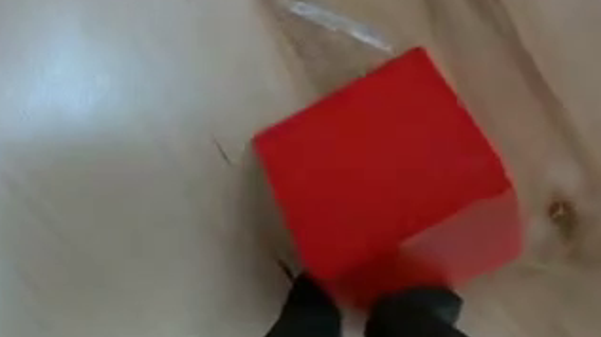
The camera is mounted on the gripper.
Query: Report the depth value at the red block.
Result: 89 mm
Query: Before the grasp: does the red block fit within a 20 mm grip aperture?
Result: no
